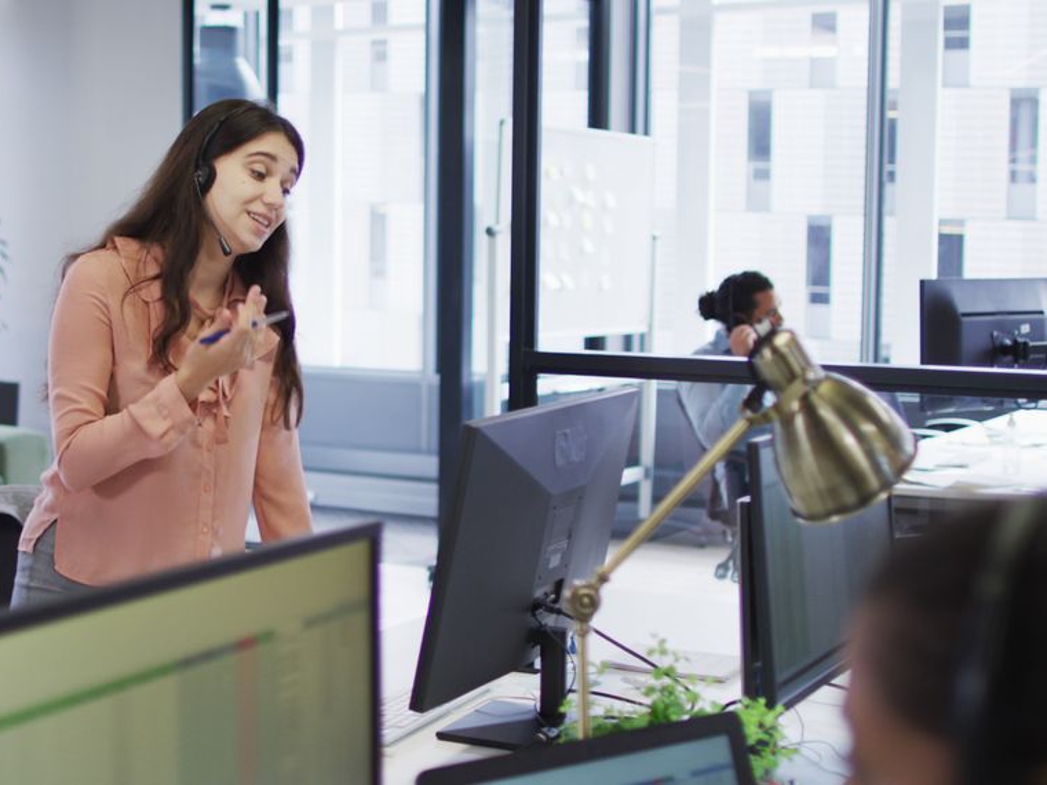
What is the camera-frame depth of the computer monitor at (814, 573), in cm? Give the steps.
Edge pixels: (757, 440), (789, 707)
True size parallel to the image plane: about 32.4 cm
Size in the image = sqrt((789 - 757)^2 + (707 - 440)^2) = 269 px
Focal length: about 1460 px
Distance from the camera = focal length * true size / size in the image = 1460 * 32.4 / 269 = 175.9 cm
